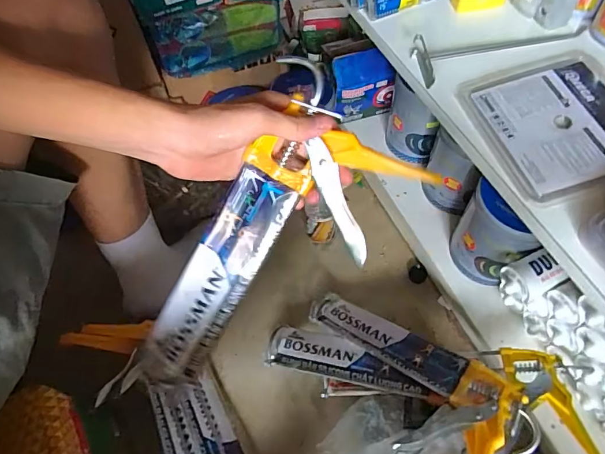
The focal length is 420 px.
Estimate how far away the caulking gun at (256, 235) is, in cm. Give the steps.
Edges: (351, 135), (95, 404)
True size ≈ 34.5 cm
Size in the image = √((351 − 95)² + (404 − 135)²) = 371 px
Distance = focal length × true size ÷ size in the image = 420 × 34.5 ÷ 371 = 39.1 cm
